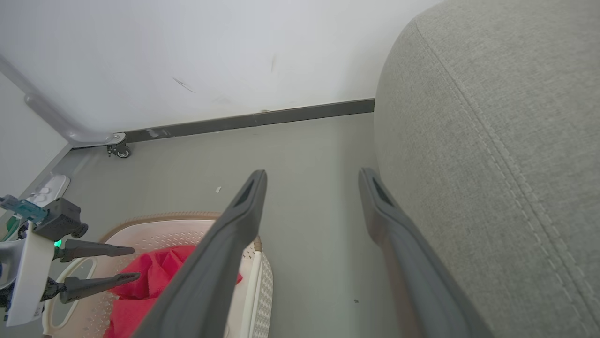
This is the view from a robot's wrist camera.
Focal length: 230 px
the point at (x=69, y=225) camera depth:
244mm
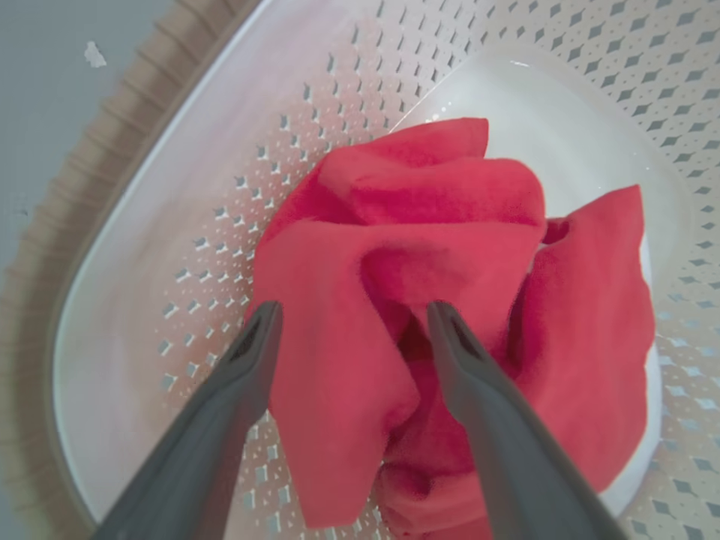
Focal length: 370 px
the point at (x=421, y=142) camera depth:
145mm
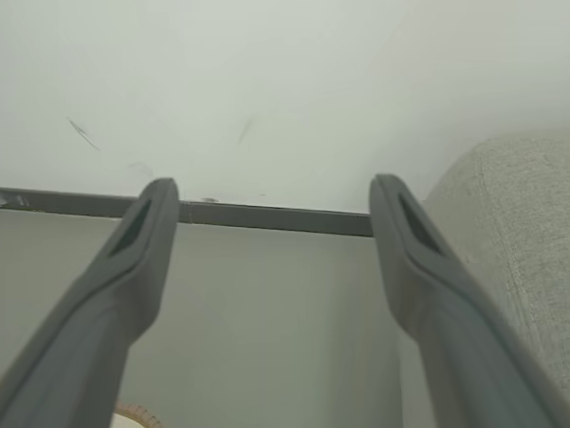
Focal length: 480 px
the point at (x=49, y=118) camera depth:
702mm
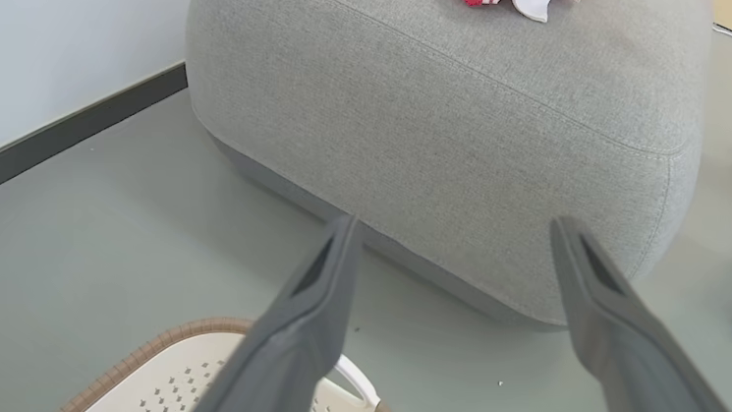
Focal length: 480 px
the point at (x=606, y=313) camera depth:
71mm
